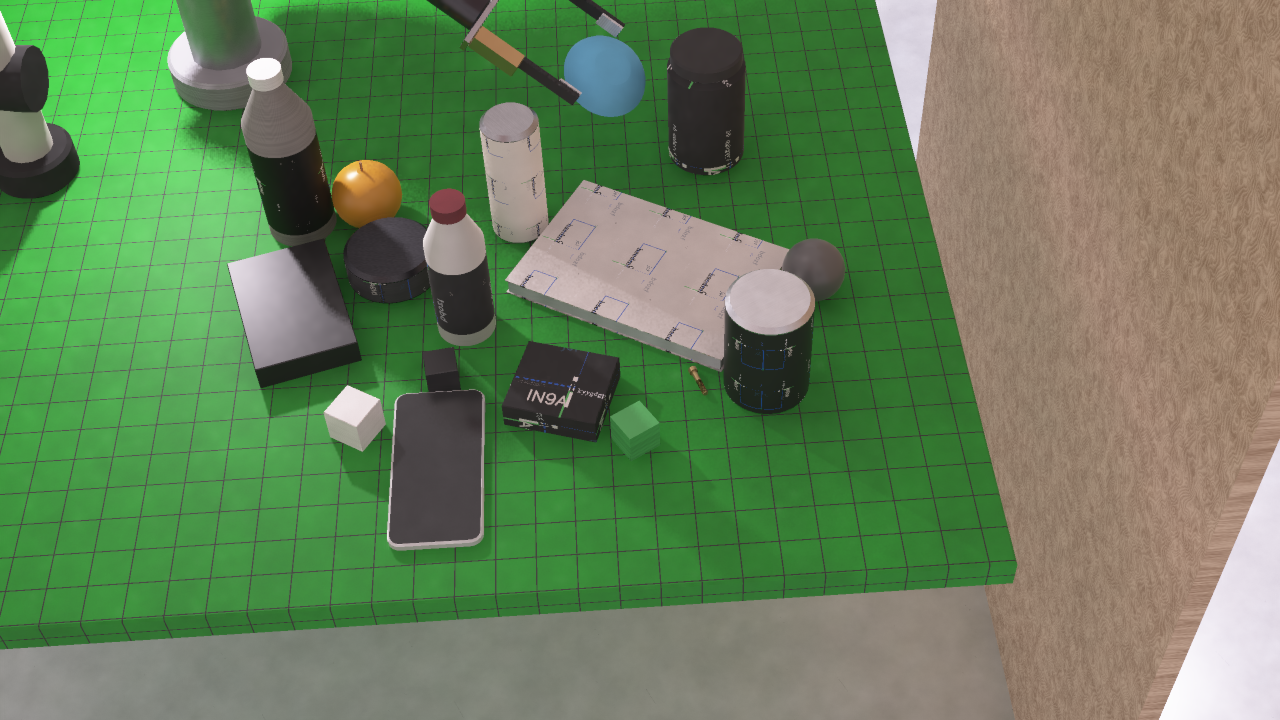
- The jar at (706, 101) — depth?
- 152 cm or so.
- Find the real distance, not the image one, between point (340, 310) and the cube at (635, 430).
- My estimate is 30 cm.
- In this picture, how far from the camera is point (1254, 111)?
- Estimated at 113 cm.
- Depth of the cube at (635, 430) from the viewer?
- 135 cm from the camera.
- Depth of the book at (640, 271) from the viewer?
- Maybe 149 cm.
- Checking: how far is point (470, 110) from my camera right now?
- It's 167 cm away.
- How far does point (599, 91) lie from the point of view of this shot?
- Maybe 153 cm.
